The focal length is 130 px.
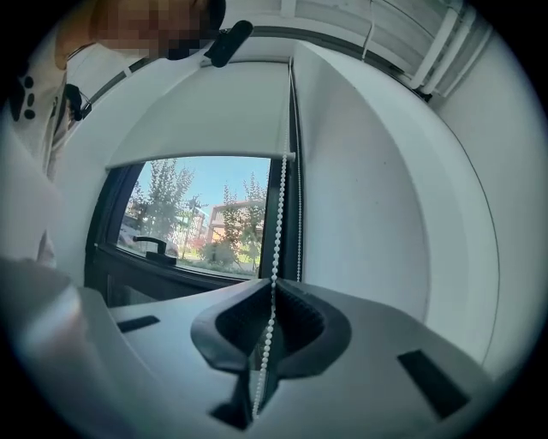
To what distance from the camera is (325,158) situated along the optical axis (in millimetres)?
177

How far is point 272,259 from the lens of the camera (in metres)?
0.28

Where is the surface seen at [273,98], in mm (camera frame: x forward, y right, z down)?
(392, -2, -459)

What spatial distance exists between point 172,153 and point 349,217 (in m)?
0.42

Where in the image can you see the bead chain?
(278, 220)

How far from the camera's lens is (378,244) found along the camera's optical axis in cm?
7.4

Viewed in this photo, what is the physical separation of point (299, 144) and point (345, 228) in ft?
1.04

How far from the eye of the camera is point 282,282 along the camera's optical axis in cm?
9.8

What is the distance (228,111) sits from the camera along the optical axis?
1.139ft

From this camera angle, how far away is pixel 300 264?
249 mm

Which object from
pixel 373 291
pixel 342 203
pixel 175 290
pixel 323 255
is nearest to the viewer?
pixel 373 291

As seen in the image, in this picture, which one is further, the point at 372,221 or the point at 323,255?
the point at 323,255

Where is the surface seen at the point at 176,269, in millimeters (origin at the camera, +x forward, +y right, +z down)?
(282, -258, 137)

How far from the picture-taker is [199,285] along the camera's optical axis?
0.26 meters

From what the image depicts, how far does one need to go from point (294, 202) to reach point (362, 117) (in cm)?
21.7

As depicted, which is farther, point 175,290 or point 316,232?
point 175,290

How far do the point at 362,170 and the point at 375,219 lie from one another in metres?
0.04

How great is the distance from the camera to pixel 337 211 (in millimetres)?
134
